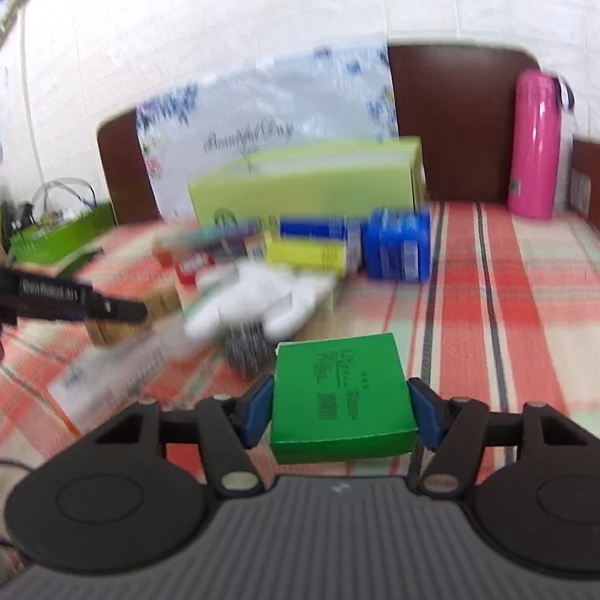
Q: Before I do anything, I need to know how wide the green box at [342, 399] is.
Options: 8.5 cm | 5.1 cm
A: 5.1 cm
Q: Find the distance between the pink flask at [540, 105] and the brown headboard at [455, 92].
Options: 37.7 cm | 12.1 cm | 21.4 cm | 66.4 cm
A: 12.1 cm
